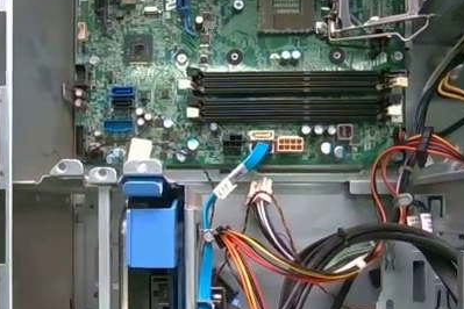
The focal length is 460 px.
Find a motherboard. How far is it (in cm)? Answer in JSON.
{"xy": [208, 56], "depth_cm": 34.1}
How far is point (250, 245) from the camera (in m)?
0.289
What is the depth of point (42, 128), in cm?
28.6
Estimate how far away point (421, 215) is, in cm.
29.4
